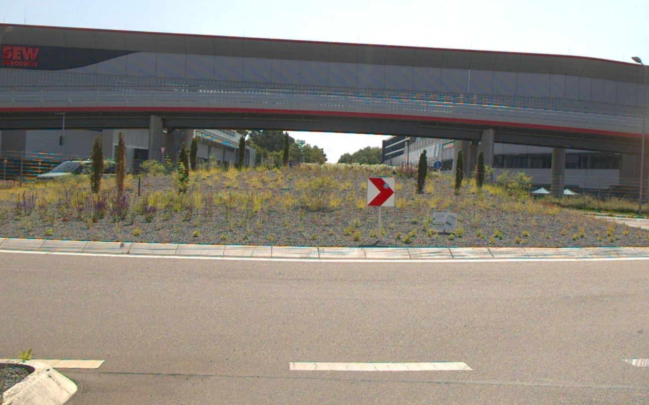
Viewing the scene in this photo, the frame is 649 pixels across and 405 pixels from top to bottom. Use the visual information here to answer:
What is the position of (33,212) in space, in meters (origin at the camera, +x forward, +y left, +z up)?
(18.24, 6.53, -0.20)

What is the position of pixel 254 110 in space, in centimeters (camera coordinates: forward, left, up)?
(5829, 513, 643)

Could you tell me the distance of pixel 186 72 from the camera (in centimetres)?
7044

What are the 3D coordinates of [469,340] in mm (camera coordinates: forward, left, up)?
(7349, -1346, -1224)

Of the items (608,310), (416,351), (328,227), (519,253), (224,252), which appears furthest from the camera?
(328,227)

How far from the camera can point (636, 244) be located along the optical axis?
17287mm

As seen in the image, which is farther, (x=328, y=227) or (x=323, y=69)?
(x=323, y=69)

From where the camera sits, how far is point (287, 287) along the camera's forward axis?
33.1ft

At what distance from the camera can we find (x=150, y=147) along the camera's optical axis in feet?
193

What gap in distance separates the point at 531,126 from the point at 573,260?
45.3 m

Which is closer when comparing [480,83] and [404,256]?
[404,256]

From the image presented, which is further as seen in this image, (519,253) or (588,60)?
(588,60)

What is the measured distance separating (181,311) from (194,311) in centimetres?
13

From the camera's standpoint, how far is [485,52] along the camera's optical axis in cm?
6858

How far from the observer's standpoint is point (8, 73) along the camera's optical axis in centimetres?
7066

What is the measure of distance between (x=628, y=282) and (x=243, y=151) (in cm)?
2321

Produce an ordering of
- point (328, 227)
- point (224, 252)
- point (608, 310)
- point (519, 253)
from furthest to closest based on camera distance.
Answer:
point (328, 227) > point (519, 253) > point (224, 252) > point (608, 310)

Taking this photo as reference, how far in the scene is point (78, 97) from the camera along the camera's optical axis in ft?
191

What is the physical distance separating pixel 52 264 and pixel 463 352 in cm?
715

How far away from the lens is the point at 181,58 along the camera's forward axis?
70.4 m

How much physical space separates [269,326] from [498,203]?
15.1m

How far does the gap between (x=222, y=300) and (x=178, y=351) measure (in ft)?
7.58

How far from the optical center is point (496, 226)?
17428mm
